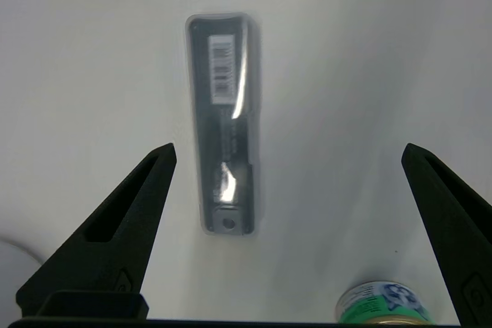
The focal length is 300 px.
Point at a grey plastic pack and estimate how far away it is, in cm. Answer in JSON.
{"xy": [222, 40], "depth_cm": 15.6}
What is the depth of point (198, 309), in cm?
23.5
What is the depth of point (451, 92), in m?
0.162
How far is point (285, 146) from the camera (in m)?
0.182
